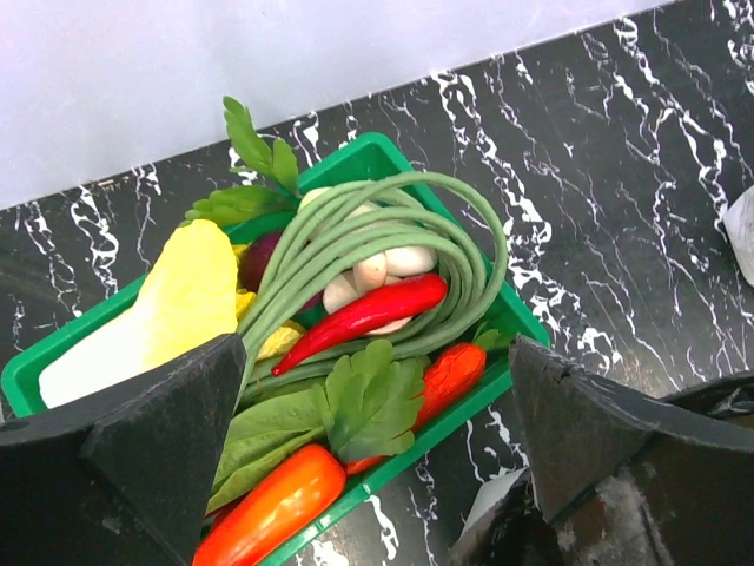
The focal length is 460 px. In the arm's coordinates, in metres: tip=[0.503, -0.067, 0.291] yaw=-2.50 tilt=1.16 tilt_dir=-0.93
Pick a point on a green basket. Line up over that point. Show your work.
Green basket: at (370, 156)
Where the gripper would land: (373, 392)
Error right in the image: about -0.005 m
Error up in the image: about 0.211 m
Image right, in the arm's axes = (cos(yaw), sin(yaw)) = (cos(-2.50), sin(-2.50)) = (-0.801, -0.598)
Image up, in the arm's axes = (-sin(yaw), cos(yaw)) = (0.598, -0.801)
Move = error right * image right + error up * image up = -0.005 * (-0.801, -0.598) + 0.211 * (0.598, -0.801) = (0.130, -0.166) m
New position = tip + move = (0.503, -0.067) + (0.130, -0.166) = (0.633, -0.233) m
Length of the move = sqrt(0.130^2 + (-0.166)^2) = 0.211 m
Lined up before the move (within 0.02 m)? 0.211 >= 0.02, so no
